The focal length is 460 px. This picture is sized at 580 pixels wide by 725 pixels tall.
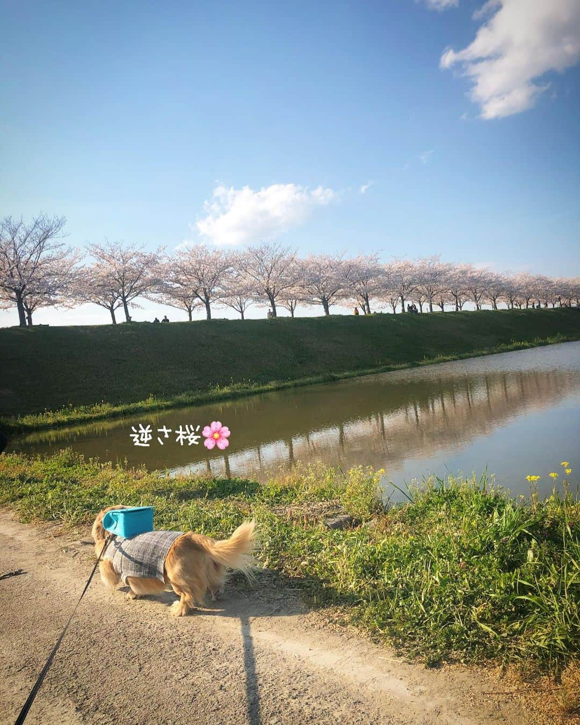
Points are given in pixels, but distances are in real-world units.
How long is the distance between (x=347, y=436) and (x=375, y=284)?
5049 cm

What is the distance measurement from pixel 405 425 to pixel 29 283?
30870 mm

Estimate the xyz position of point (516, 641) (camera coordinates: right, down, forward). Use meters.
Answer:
(1.45, 1.78, 2.93)

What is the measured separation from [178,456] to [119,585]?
25.8 ft

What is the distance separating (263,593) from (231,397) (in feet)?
64.2

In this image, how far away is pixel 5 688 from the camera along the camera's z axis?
3.04 metres

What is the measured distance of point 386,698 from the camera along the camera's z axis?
2.65m

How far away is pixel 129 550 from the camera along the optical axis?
398 cm

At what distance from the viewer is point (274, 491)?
698cm

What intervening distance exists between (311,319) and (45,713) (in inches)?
1595

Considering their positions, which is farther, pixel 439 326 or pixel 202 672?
pixel 439 326

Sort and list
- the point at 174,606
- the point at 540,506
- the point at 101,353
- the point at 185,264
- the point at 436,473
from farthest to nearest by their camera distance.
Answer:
the point at 185,264 → the point at 101,353 → the point at 436,473 → the point at 540,506 → the point at 174,606

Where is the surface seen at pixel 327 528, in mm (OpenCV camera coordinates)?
(416, 1854, 5109)

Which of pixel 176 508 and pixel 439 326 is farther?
pixel 439 326

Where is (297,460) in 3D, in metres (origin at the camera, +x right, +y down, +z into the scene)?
(0.17, 2.24, 10.45)

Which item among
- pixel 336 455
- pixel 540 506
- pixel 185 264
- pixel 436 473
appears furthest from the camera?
pixel 185 264

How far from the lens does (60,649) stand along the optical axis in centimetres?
343

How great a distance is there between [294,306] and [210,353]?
1157 inches

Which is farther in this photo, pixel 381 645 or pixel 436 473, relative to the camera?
pixel 436 473

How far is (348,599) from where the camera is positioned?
146 inches

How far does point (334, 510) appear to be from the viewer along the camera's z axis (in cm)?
601

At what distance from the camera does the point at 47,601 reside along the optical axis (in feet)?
13.7

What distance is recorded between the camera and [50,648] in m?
3.43
